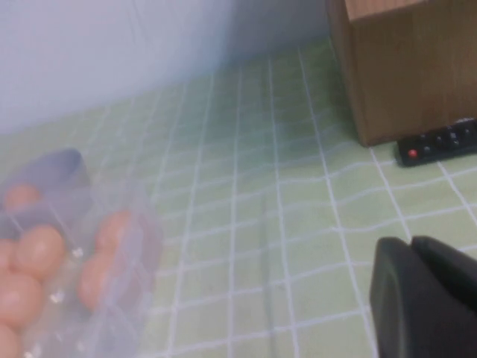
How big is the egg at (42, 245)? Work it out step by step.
Physical span ≈ 4.9 cm
Opposite edges: (30, 274), (52, 226)
Apparent span = √((52 − 30)² + (274 − 226)²) = 53 px
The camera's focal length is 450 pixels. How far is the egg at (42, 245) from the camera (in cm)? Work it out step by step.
Distance = focal length × physical span ÷ apparent span = 450 × 4.9 ÷ 53 = 41.6 cm
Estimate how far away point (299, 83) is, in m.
0.621
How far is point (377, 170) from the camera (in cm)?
40.9
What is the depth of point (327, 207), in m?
0.392
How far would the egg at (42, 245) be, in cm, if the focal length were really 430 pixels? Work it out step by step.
Distance = focal length × physical span ÷ apparent span = 430 × 4.9 ÷ 53 = 39.8 cm
